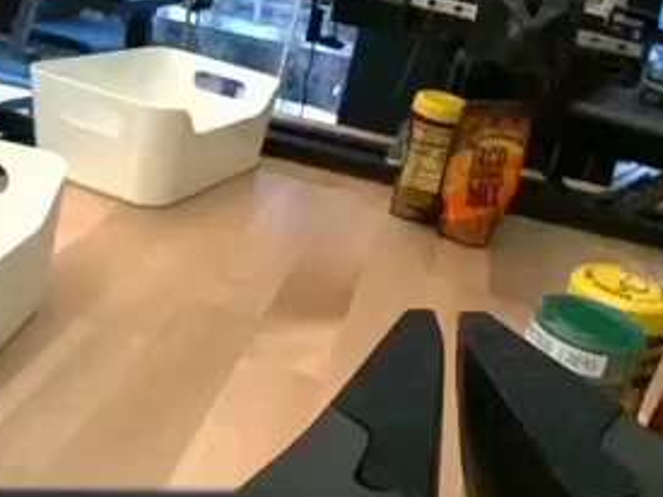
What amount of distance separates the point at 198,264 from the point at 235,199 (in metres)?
0.132

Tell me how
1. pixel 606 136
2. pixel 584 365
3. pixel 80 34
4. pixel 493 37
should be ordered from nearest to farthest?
1. pixel 584 365
2. pixel 493 37
3. pixel 606 136
4. pixel 80 34

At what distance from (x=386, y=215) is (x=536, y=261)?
0.132 m

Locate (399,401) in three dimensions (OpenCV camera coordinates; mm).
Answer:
(7, 15, 76)

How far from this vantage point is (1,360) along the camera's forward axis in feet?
1.286

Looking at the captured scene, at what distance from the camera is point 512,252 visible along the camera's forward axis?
2.139 feet

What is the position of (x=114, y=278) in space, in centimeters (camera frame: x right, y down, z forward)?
(-13.3, 1.8, 48.7)

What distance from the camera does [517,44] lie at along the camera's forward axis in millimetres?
502

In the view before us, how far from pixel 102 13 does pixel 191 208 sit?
5.111 ft

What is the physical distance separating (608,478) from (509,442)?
1.6 cm

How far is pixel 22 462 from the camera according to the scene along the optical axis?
331 mm

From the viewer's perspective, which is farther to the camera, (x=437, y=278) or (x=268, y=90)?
(x=268, y=90)

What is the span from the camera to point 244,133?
67.4cm

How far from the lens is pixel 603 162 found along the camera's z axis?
1.030 metres

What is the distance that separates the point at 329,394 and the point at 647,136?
2.335 feet

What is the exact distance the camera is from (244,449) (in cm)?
36.4

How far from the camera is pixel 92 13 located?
6.553 ft

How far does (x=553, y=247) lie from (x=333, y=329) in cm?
27.9

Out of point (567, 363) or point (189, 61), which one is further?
point (189, 61)

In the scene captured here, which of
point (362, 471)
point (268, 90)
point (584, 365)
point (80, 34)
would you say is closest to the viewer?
point (362, 471)

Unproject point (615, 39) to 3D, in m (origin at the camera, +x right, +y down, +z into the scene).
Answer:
(0.207, -0.151, 0.552)

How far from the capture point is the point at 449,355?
458 millimetres
